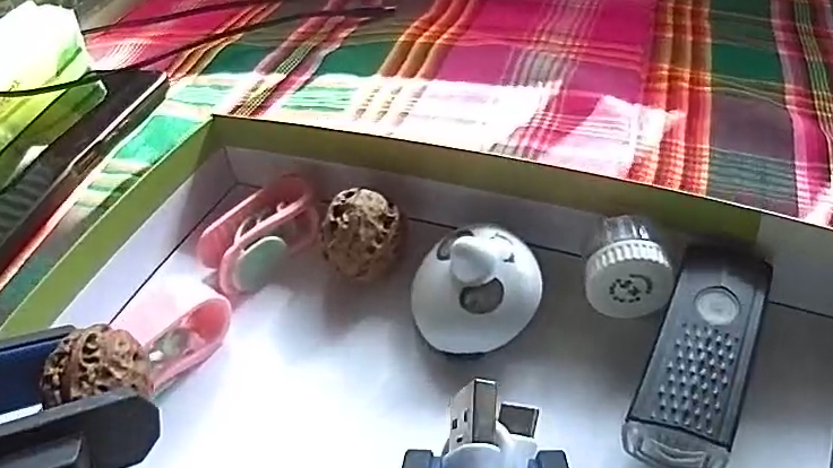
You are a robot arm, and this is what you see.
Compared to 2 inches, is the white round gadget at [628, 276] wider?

No

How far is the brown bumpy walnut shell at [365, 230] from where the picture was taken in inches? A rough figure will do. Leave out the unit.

8

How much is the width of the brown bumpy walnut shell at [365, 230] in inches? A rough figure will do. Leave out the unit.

1

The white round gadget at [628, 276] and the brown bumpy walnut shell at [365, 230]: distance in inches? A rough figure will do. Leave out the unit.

3

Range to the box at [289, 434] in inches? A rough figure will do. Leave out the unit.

8

